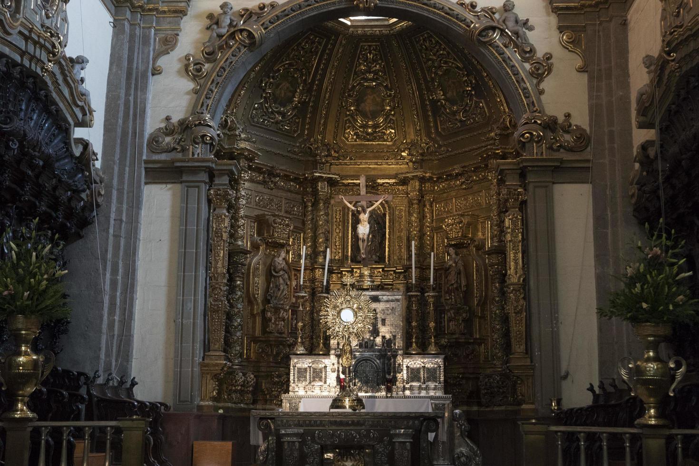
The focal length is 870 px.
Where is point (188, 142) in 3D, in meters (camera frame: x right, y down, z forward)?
(-2.63, -1.47, 14.20)

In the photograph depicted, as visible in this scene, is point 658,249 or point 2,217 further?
point 2,217

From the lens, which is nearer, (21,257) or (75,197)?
(21,257)

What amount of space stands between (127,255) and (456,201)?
6309mm

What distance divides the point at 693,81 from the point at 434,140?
7.52 m

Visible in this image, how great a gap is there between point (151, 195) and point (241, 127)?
235cm

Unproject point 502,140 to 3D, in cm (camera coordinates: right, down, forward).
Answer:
(270, -163, 1531)

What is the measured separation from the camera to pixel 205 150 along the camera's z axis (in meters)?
14.2

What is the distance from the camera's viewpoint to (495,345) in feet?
47.8

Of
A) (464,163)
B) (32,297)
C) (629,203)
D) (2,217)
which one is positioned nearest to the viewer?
(32,297)

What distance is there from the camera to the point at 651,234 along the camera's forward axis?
494 inches

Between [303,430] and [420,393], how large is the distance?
4198 millimetres

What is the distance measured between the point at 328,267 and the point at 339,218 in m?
1.05

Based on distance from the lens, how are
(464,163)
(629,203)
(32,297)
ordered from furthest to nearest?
(464,163) → (629,203) → (32,297)

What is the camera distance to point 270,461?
1052 cm

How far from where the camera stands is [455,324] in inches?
617

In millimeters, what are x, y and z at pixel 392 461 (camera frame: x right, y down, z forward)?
(508, 2720, 10383)

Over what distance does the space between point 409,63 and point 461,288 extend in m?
4.49

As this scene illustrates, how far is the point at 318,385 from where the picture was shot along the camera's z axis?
14.3 meters

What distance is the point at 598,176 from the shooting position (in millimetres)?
13688

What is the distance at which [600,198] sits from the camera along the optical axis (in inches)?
535

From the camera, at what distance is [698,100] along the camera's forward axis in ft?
32.9

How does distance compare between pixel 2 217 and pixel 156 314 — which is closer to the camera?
pixel 2 217
